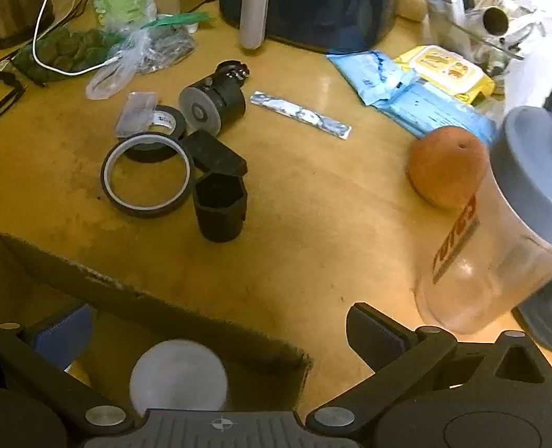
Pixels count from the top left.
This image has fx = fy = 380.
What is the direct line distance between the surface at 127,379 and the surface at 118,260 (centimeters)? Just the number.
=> 10.4
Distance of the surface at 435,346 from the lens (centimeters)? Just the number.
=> 8.6
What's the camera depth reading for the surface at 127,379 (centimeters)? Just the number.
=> 24.7
